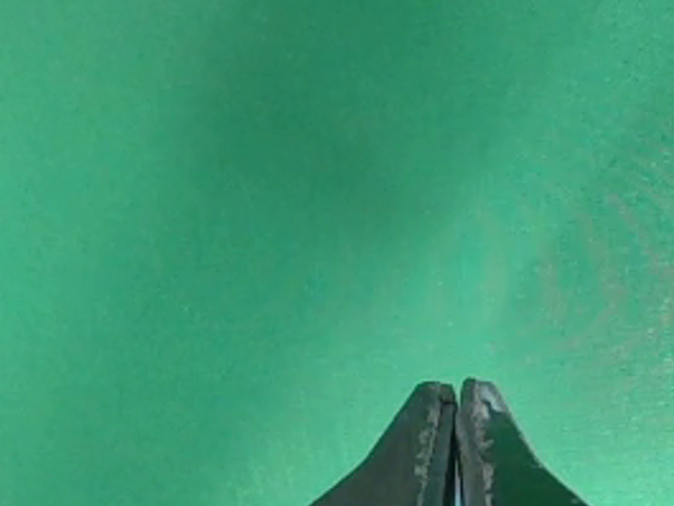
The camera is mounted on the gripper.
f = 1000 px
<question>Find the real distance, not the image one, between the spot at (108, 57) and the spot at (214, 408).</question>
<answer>~7.1 cm</answer>
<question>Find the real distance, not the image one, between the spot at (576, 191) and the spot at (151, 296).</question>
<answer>~8.3 cm</answer>
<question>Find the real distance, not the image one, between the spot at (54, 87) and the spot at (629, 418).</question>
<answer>~11.8 cm</answer>
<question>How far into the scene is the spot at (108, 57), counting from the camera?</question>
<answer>~17.3 cm</answer>
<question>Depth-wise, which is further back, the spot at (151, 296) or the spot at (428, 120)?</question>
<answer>the spot at (151, 296)</answer>
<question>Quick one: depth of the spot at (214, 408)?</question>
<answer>~20.2 cm</answer>
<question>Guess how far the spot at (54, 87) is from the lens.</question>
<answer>~17.8 cm</answer>
